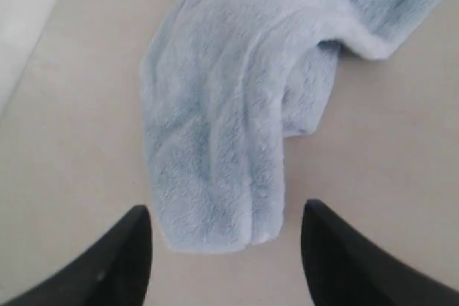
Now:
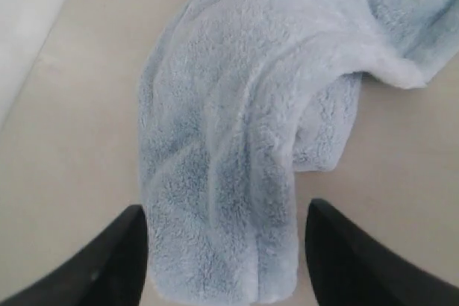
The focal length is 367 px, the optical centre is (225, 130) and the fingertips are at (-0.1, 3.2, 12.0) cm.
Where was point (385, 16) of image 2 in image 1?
out of view
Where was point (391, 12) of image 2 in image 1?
out of view
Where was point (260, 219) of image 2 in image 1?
[254, 167]
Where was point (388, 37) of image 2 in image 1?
[361, 17]
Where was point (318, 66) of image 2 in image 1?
[303, 33]
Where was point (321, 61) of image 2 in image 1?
[306, 28]
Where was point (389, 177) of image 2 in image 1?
[361, 136]
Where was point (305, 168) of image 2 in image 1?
[290, 132]
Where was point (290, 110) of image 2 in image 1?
[281, 68]
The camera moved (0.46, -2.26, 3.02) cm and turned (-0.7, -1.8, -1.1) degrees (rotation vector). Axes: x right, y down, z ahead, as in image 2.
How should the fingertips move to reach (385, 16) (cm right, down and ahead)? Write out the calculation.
Match in image 1: out of view, so can't triangulate
Depth: about 22.1 cm
Right of the camera = (x - centre x) * depth / focal length = (385 - 225) * 22.1 / 367 = 9.6 cm
Down from the camera = (y - centre y) * depth / focal length = (16 - 130) * 22.1 / 367 = -6.9 cm
Offset = (right, down, depth) - fingertips = (9.6, -6.9, 22.1) - (-0.1, 3.2, 12.0) = (9.7, -10.1, 10.1) cm
Would the fingertips close on that exact spot? no
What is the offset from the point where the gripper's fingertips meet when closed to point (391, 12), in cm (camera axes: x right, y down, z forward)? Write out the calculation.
Match in image 1: out of view, so can't triangulate
Depth: about 22.0 cm
Right of the camera = (x - centre x) * depth / focal length = (391 - 225) * 22.0 / 367 = 10.0 cm
Down from the camera = (y - centre y) * depth / focal length = (12 - 130) * 22.0 / 367 = -7.1 cm
Offset = (right, down, depth) - fingertips = (10.0, -7.1, 22.0) - (-0.1, 3.2, 12.0) = (10.1, -10.3, 10.0) cm
Would the fingertips close on that exact spot? no
